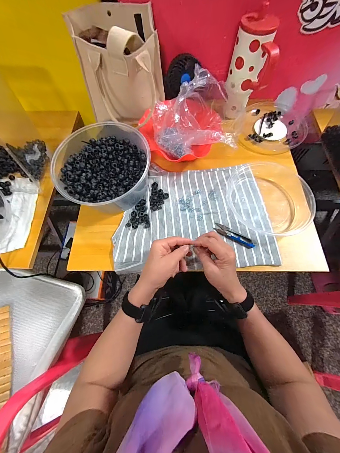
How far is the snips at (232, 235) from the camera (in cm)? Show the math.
Endpoints: (215, 226), (254, 246)
True size ≈ 10.7 cm
Size in the image = √((254 − 215)² + (246 − 226)²) = 44 px
Focal length ≈ 180 px
Distance = focal length × true size ÷ size in the image = 180 × 10.7 ÷ 44 = 43.8 cm
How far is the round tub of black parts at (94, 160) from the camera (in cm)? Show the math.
Endpoints: (50, 165), (149, 165)
True size ≈ 24.9 cm
Size in the image = 149 − 50 = 99 px
Distance = focal length × true size ÷ size in the image = 180 × 24.9 ÷ 99 = 45.3 cm
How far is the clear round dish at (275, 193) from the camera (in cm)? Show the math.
Endpoints: (226, 199), (314, 199)
True size ≈ 22.4 cm
Size in the image = 314 − 226 = 88 px
Distance = focal length × true size ÷ size in the image = 180 × 22.4 ÷ 88 = 45.8 cm
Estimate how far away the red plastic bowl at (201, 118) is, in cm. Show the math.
Endpoints: (138, 129), (221, 129)
True size ≈ 24.1 cm
Size in the image = 221 − 138 = 83 px
Distance = focal length × true size ÷ size in the image = 180 × 24.1 ÷ 83 = 52.3 cm
